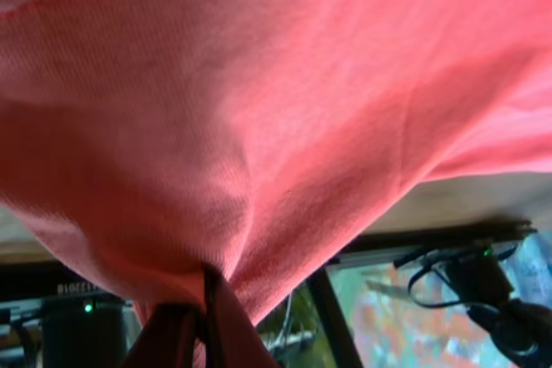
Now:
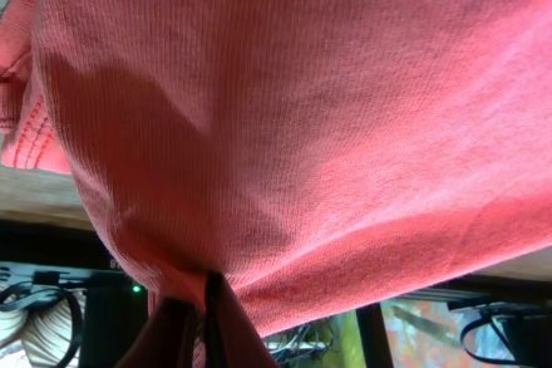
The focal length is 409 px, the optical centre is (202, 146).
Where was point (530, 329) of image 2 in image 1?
[466, 270]
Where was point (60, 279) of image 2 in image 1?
[12, 315]
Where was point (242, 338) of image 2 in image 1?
on the gripper
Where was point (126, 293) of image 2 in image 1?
[79, 314]
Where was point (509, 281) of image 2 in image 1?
[438, 231]
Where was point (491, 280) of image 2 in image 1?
[422, 233]
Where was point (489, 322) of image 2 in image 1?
[431, 270]
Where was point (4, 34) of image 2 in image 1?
out of view
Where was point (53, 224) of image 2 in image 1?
out of view
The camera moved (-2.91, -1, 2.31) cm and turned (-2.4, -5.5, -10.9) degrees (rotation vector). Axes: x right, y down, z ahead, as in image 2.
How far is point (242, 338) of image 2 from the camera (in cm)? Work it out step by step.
In image 1: it moves with the camera, so can't triangulate
Depth ≈ 6.2 cm
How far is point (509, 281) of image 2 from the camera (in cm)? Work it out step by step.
In image 1: (438, 231)
Lens distortion: small
Corrected for the turn = (438, 231) rotated by (2.4, 5.5, 10.9) degrees = (470, 267)
Parallax in x = 470 − 509 = -39 px
Pixels from centre = 470 − 202 = 268 px
Depth = (focal length × move right − pixels from centre × move ahead) / parallax = (409 × (-2.91) − 268 × 2.31) / (-39) = (-1190.19 − 619.08) / (-39) = -1809.27 / (-39) = 46.4 cm
